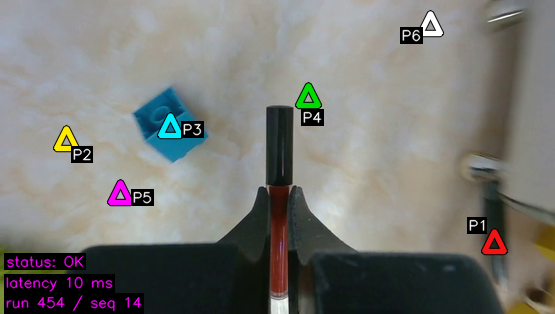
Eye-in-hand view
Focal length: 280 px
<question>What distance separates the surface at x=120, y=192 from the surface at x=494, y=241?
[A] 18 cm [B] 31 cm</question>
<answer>B</answer>
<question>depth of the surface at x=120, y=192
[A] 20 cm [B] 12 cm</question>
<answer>A</answer>
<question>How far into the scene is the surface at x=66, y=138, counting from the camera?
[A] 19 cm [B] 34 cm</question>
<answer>A</answer>
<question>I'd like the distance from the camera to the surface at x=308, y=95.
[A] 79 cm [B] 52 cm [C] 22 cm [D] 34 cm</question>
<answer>C</answer>
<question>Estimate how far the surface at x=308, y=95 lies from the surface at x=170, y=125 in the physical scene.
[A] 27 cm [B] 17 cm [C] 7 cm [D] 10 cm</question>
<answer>D</answer>
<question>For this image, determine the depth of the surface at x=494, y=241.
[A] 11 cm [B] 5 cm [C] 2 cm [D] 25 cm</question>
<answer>D</answer>
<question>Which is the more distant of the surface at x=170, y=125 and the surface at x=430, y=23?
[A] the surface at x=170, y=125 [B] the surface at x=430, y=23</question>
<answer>B</answer>
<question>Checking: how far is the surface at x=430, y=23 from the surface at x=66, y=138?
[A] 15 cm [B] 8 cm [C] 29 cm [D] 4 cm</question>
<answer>C</answer>
